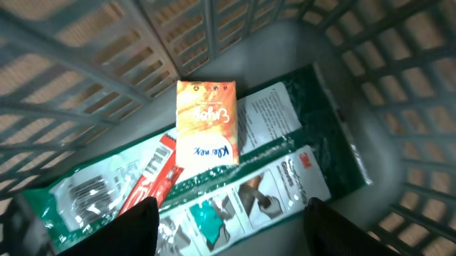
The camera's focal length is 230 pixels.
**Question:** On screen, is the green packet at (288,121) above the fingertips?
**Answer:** Yes

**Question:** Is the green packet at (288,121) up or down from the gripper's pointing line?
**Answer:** Down

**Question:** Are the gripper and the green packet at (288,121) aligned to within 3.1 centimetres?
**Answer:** No

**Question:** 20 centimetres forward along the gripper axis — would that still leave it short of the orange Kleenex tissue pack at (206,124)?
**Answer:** No

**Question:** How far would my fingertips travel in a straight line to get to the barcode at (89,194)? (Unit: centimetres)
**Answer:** 17.6 centimetres

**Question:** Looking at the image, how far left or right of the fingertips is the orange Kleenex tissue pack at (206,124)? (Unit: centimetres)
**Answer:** Left by 1.8 centimetres

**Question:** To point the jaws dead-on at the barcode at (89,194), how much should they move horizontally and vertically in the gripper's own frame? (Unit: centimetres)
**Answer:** Left by 12.9 centimetres, down by 7.6 centimetres

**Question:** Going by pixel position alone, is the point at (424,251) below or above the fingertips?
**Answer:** Below

